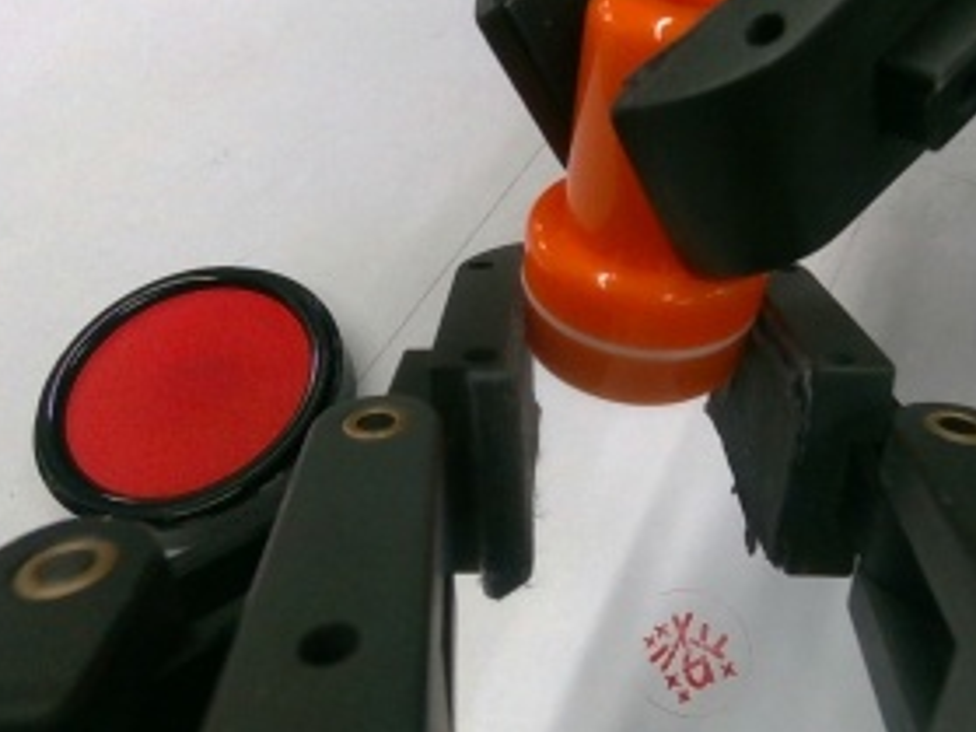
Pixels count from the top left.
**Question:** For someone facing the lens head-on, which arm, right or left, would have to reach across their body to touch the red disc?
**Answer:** Left

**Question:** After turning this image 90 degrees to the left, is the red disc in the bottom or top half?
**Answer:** Bottom

